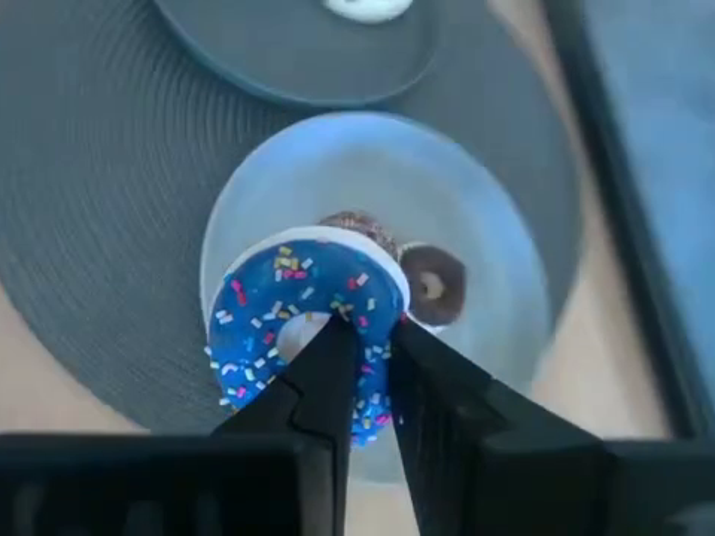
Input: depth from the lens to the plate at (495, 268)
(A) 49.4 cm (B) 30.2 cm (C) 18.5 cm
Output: (B) 30.2 cm
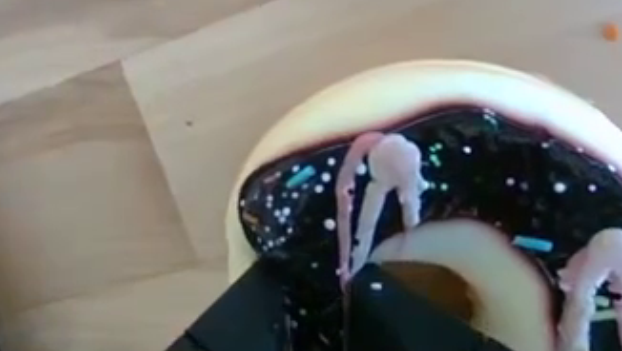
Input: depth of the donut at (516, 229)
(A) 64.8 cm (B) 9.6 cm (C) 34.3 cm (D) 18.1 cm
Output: (B) 9.6 cm
